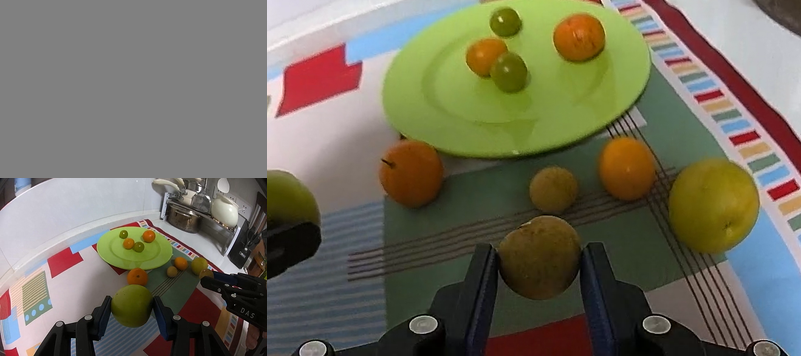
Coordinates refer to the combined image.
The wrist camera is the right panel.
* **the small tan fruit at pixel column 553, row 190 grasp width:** 1.1 inches
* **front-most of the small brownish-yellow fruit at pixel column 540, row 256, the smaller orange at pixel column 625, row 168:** The small brownish-yellow fruit
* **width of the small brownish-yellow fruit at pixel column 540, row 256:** 1.1 inches
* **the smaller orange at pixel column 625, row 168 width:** 1.3 inches
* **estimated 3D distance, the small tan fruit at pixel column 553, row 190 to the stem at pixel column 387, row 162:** 3.8 inches
